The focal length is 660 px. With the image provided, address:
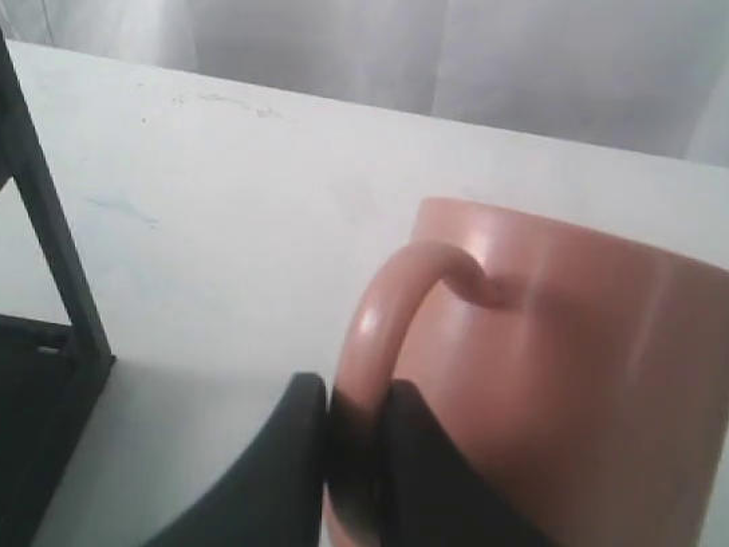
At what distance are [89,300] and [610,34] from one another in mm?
429

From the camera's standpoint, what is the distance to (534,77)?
55.6cm

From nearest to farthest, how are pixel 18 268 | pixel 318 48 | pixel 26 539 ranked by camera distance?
pixel 26 539, pixel 18 268, pixel 318 48

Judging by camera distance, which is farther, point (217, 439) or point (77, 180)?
point (77, 180)

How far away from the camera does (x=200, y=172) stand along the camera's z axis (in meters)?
0.499

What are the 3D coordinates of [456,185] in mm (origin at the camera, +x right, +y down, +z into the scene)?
(69, -67, 499)

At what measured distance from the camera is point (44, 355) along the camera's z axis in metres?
0.371

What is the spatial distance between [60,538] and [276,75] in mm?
424

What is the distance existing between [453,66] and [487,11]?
5.6 cm

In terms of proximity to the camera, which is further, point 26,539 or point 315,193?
point 315,193

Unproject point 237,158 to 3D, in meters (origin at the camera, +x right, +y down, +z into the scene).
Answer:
(-0.099, -0.090, 0.512)

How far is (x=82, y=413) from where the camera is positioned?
35.0 cm

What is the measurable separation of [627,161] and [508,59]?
127 mm

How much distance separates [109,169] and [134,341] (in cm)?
16.6

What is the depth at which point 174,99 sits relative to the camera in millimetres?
558

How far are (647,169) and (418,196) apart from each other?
0.184 metres

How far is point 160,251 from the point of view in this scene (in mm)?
443

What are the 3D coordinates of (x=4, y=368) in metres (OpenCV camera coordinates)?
(-0.198, 0.052, 0.365)

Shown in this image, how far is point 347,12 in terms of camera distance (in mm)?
541

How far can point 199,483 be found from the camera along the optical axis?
0.337 metres

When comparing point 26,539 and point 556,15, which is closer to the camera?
point 26,539

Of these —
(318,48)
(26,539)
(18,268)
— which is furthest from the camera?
(318,48)

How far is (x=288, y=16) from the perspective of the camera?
0.554m
